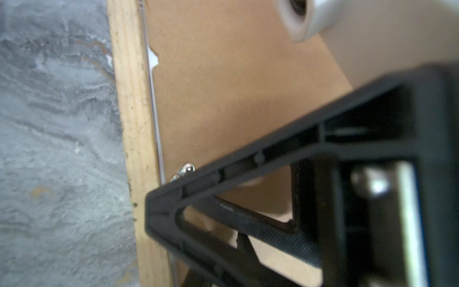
1. Would a move to the left bring the gripper in line with the plain brown backing board @ [238, 81]? Write 1 for yes and 0 for no.
0
2. How far forward must the end effector still travel before its fingertips draw even with the plain brown backing board @ [238, 81]?
roughly 68 millimetres
3. Before grasping, in my camera's picture, do I need to go up or down to point straight at the plain brown backing board @ [238, 81]?
up
